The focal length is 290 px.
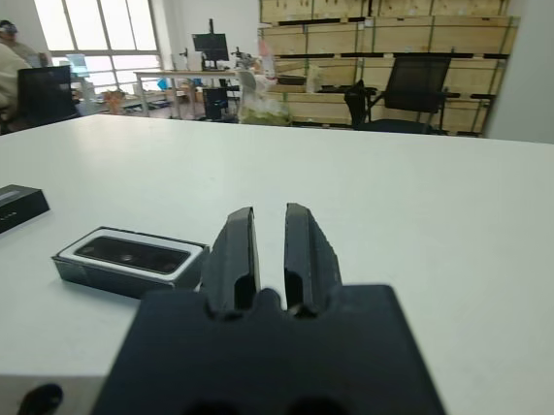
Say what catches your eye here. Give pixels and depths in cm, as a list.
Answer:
- box (128, 256): 20.9 cm

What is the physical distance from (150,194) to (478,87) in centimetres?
266.7

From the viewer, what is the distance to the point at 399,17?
226.5cm

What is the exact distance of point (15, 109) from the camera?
67.58 inches

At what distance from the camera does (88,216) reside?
0.31 meters

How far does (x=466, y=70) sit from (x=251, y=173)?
8.232 ft

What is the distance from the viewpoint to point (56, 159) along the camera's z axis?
0.51 meters

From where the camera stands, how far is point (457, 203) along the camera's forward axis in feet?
1.08

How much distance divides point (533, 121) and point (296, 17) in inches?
79.11

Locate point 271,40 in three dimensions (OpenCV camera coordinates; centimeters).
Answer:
(-5.4, -153.9, 274.6)

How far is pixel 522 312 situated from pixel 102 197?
0.42 meters

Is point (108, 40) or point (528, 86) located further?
point (108, 40)

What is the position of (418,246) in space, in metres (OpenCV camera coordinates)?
(0.124, 0.034, 0.251)

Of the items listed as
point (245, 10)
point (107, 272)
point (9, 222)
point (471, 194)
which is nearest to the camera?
point (107, 272)

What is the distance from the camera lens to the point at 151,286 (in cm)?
18.7

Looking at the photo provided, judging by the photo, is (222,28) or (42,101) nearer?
(42,101)

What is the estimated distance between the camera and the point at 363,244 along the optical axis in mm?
253

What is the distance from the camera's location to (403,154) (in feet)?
1.64
